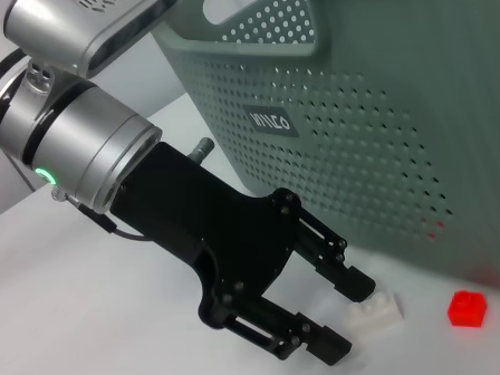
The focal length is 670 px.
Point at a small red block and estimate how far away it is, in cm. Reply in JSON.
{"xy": [469, 306], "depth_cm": 35.7}
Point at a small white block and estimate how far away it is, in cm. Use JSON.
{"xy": [376, 315], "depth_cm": 39.2}
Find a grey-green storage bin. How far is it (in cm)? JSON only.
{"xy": [451, 80], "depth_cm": 29.1}
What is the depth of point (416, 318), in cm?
37.8
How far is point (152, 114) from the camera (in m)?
0.93
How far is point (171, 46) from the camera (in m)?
0.46
